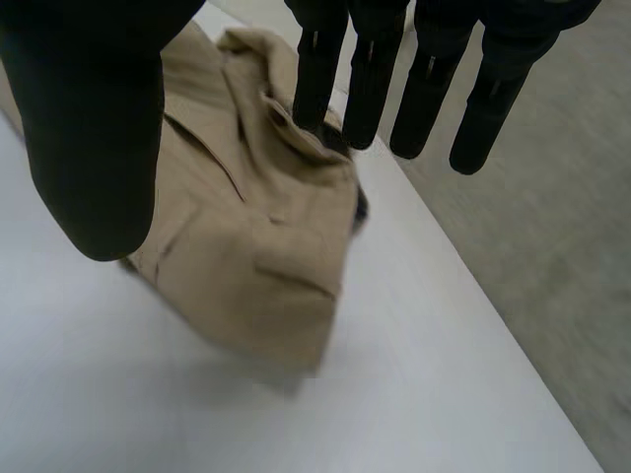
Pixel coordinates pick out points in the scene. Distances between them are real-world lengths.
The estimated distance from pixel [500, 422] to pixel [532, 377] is 18 cm.
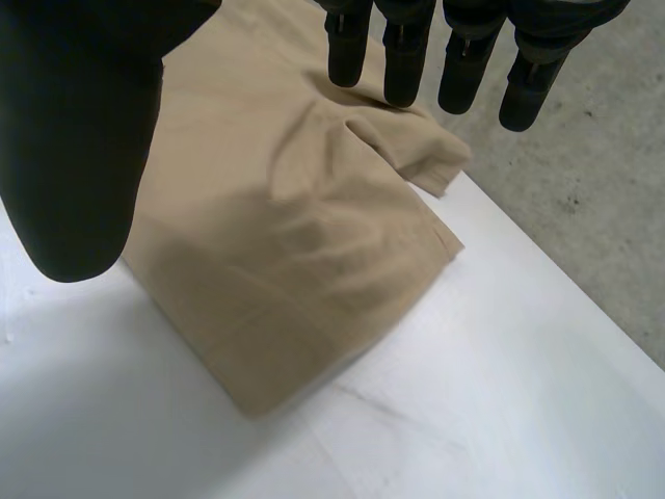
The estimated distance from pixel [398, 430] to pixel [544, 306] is 30 cm.
